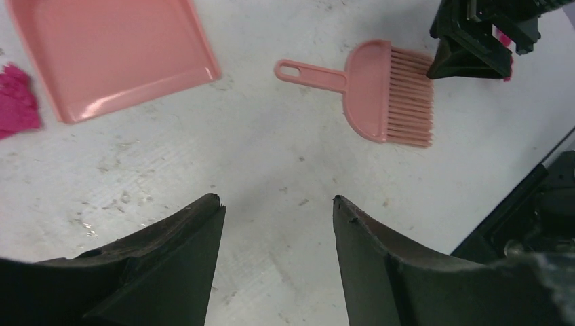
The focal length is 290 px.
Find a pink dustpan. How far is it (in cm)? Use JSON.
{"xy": [121, 52], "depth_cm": 27.0}
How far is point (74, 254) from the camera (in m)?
0.246
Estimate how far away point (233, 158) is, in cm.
29.0
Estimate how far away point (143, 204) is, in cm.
26.4
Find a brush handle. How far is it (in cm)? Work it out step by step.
Position in the image: (312, 76)
Edge pixels: (275, 68), (346, 83)
Span in the image = sqrt((346 - 275)**2 + (83 - 68)**2) = 73 px
True span ~ 8.3 cm
Depth = focal length * true span / span in the image = 290 * 8.3 / 73 = 33.0 cm
